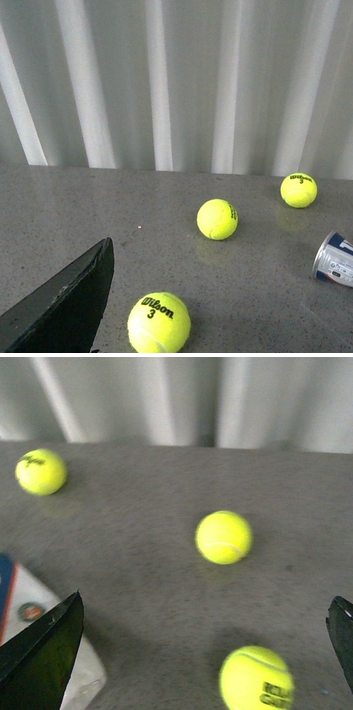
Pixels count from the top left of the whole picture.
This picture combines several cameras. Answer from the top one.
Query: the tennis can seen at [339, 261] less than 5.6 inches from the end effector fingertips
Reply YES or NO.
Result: NO
